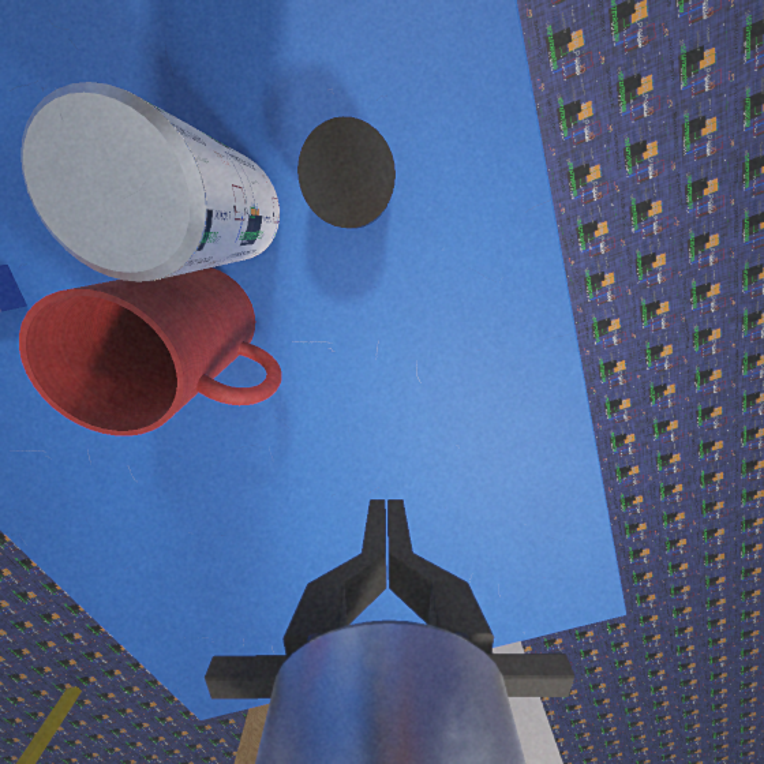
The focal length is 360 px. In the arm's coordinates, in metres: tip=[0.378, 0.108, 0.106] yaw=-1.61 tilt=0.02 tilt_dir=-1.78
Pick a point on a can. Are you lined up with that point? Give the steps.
Can: pixel (141, 186)
Going straight down, the gripper lands at: (381, 375)
Error right in the image ≈ -0.087 m
Error up in the image ≈ 0.126 m
Image right, in the arm's axes = (cos(yaw), sin(yaw)) = (cos(-1.61), sin(-1.61)) = (-0.039, -0.999)
Image up, in the arm's axes = (-sin(yaw), cos(yaw)) = (0.999, -0.039)
Move = error right * image right + error up * image up = -0.087 * (-0.039, -0.999) + 0.126 * (0.999, -0.039) = (0.129, 0.082) m
Target = tip + move = (0.378, 0.108) + (0.129, 0.082) = (0.507, 0.190) m
Distance to move = sqrt(0.129^2 + 0.082^2) = 0.153 m
Lined up (within 0.02 m)? 0.153 >= 0.02, so no
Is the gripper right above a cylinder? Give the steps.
Cylinder: pixel (347, 172)
Going straight down, the gripper lands at: (381, 375)
Error right in the image ≈ -0.017 m
Error up in the image ≈ 0.138 m
Image right, in the arm's axes = (cos(yaw), sin(yaw)) = (cos(-1.61), sin(-1.61)) = (-0.039, -0.999)
Image up, in the arm's axes = (-sin(yaw), cos(yaw)) = (0.999, -0.039)
Move = error right * image right + error up * image up = -0.017 * (-0.039, -0.999) + 0.138 * (0.999, -0.039) = (0.139, 0.012) m
Target = tip + move = (0.378, 0.108) + (0.139, 0.012) = (0.517, 0.120) m
Distance to move = sqrt(0.139^2 + 0.012^2) = 0.140 m
Lined up (within 0.02 m)? 0.140 >= 0.02, so no
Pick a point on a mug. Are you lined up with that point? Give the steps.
Mug: pixel (127, 358)
Going straight down, the gripper lands at: (381, 375)
Error right in the image ≈ -0.163 m
Error up in the image ≈ 0.037 m
Image right, in the arm's axes = (cos(yaw), sin(yaw)) = (cos(-1.61), sin(-1.61)) = (-0.039, -0.999)
Image up, in the arm's axes = (-sin(yaw), cos(yaw)) = (0.999, -0.039)
Move = error right * image right + error up * image up = -0.163 * (-0.039, -0.999) + 0.037 * (0.999, -0.039) = (0.043, 0.161) m
Target = tip + move = (0.378, 0.108) + (0.043, 0.161) = (0.421, 0.269) m
Distance to move = sqrt(0.043^2 + 0.161^2) = 0.167 m
Lined up (within 0.02 m)? 0.167 >= 0.02, so no
